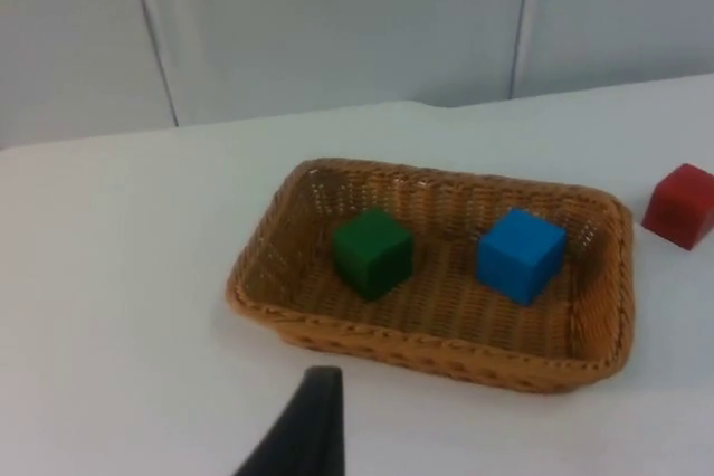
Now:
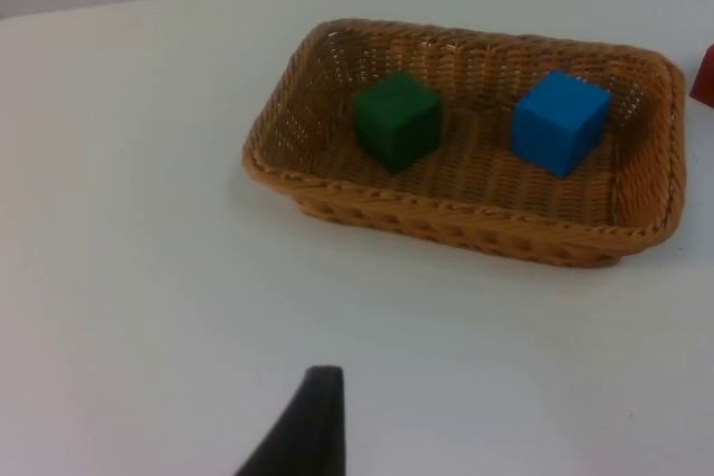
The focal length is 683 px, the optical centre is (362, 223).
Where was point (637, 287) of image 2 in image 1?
[597, 414]
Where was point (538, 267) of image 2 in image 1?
[504, 394]
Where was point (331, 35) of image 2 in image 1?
[312, 172]
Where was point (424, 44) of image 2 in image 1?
[396, 181]
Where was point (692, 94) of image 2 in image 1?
[643, 224]
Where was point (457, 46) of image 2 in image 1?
[427, 183]
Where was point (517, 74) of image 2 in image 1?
[482, 208]
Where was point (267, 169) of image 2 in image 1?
[249, 304]
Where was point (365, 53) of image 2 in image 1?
[343, 187]
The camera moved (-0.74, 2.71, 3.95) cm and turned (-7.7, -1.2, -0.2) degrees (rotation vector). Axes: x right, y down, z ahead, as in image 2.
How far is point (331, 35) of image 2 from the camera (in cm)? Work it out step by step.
In image 1: (312, 172)
Lens distortion: small
Without the rotation = (312, 172) rotated by (7.7, 1.2, 0.2) degrees = (326, 78)
Shift in y = 78 - 35 = 43 px
Pixels from centre = 78 - 223 = -145 px
Depth = (focal length * move down - pixels from centre * move ahead) / shift = (683 * 2.71 - (-145) * 3.95) / 43 = (1850.93 - (-572.75)) / 43 = 2423.68 / 43 = 56.4 cm
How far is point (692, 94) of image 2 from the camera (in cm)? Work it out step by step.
In image 1: (643, 224)
Lens distortion: small
Without the rotation = (643, 224) rotated by (7.7, 1.2, 0.2) degrees = (663, 132)
Shift in y = 132 - 94 = 38 px
Pixels from centre = 132 - 223 = -91 px
Depth = (focal length * move down - pixels from centre * move ahead) / shift = (683 * 2.71 - (-91) * 3.95) / 38 = (1850.93 - (-359.45)) / 38 = 2210.38 / 38 = 58.2 cm
